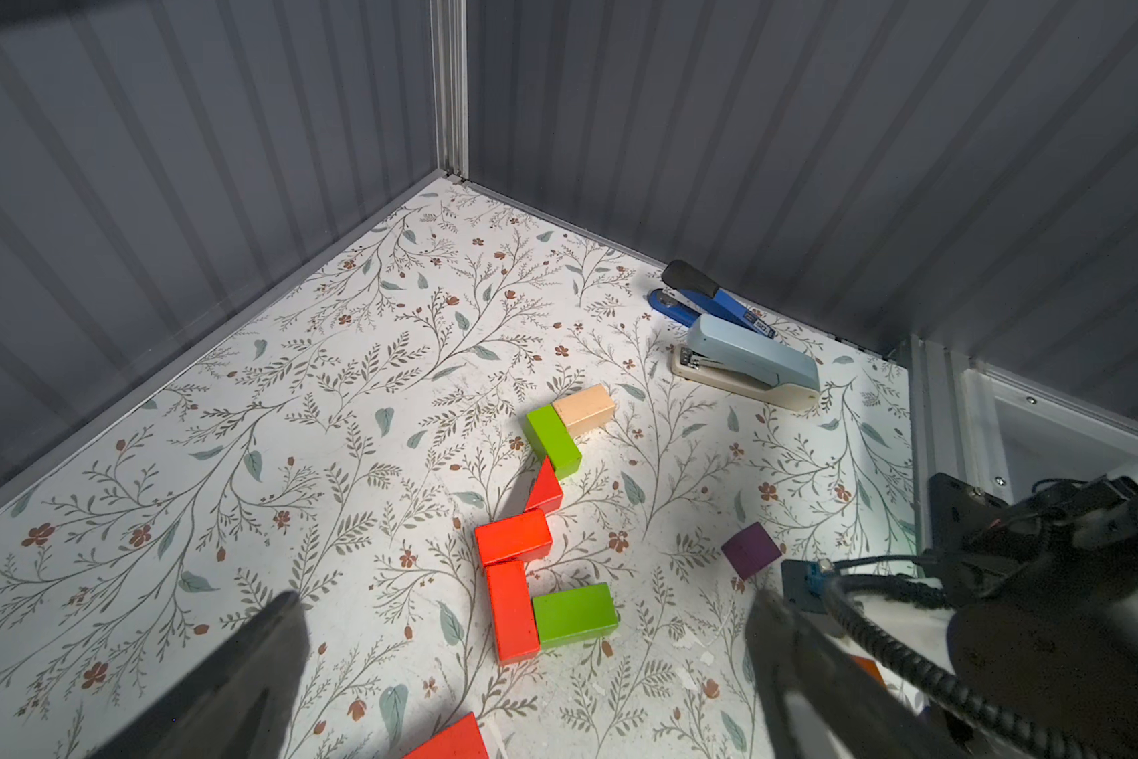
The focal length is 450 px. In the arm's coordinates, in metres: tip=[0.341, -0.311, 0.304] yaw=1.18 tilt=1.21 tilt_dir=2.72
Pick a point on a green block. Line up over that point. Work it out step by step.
Green block: at (575, 615)
Spot straight below the gripper: (493, 737)
Gap right in the image ≈ 0.056 m
Gap up in the image ≈ 0.065 m
Image right, in the arm's axes = (cos(yaw), sin(yaw)) = (cos(1.18), sin(1.18)) = (0.381, 0.925)
Image up, in the arm's axes = (-sin(yaw), cos(yaw)) = (-0.925, 0.381)
Move = gap right × image right + gap up × image up = 0.056 × (0.381, 0.925) + 0.065 × (-0.925, 0.381) = (-0.039, 0.077) m
Target = tip + move = (0.341, -0.311) + (-0.039, 0.077) = (0.302, -0.234) m
Length of the move = √((-0.039)² + 0.077²) = 0.086 m
Lined up to begin with (within 0.02 m)? 0.086 ≥ 0.02, so no
